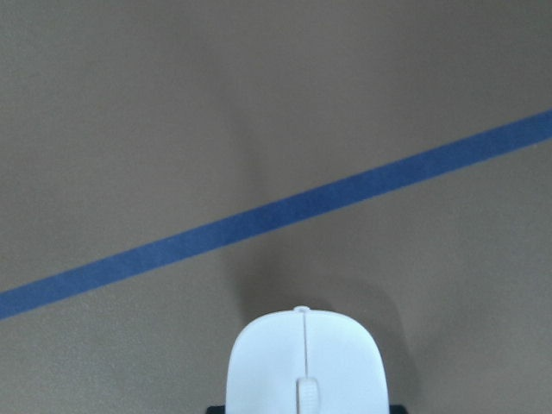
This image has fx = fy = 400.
> What's the spatial distance between the spot at (247, 62) and the spot at (546, 339)? Use inches.
6.5 inches
> Distance of the spot at (169, 349) from the lens? Use inches.
6.7 inches
> Could you estimate how far the spot at (38, 15) is from the camera? Use inches.
6.0 inches
> Need depth of the spot at (518, 344) from the camera. Use inches.
6.6 inches
